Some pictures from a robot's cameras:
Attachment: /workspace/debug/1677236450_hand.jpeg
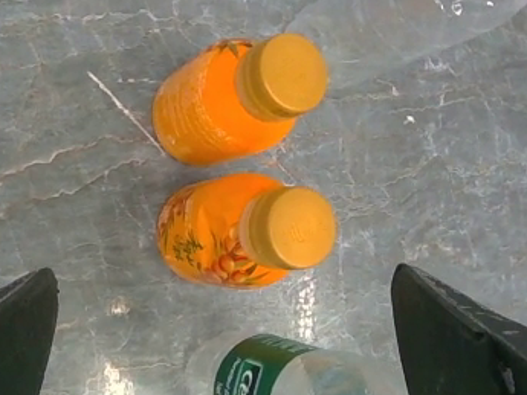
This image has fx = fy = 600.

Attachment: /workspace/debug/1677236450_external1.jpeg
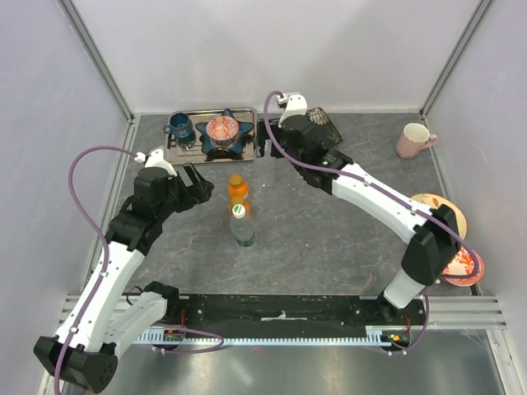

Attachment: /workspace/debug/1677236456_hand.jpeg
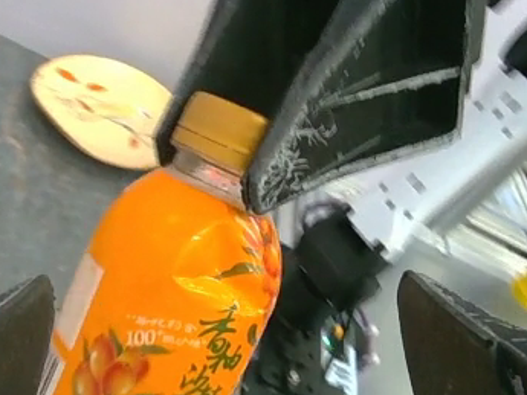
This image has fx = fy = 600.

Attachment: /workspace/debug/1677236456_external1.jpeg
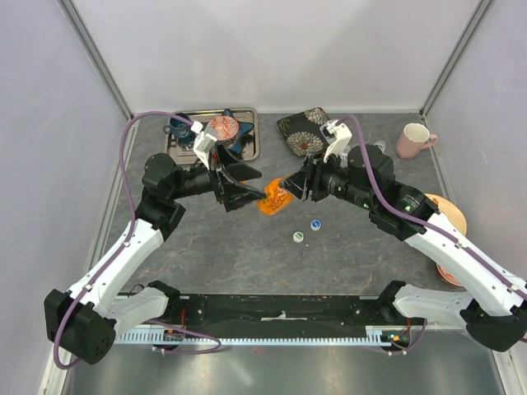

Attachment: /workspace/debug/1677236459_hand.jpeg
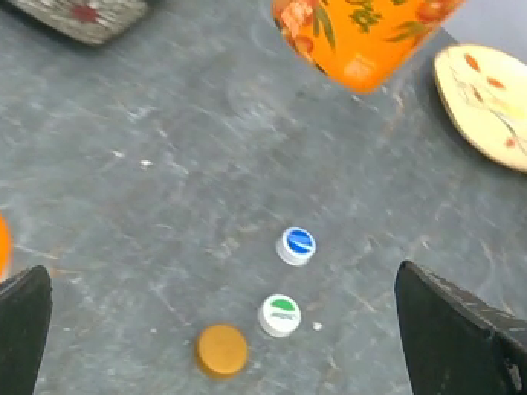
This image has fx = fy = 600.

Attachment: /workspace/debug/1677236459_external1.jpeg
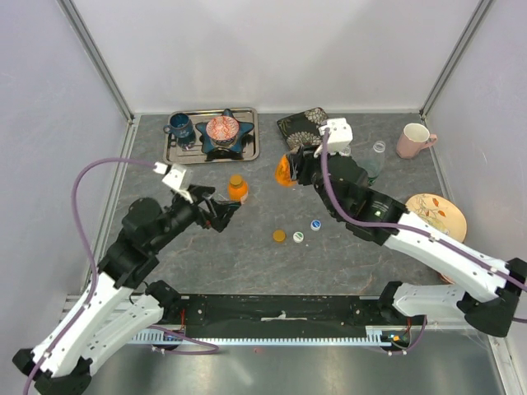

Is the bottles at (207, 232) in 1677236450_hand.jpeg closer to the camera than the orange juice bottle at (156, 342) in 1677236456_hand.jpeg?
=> No
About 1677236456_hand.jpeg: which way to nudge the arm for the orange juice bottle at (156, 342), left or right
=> Left
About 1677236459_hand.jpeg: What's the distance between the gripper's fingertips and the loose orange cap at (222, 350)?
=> 30.8 cm
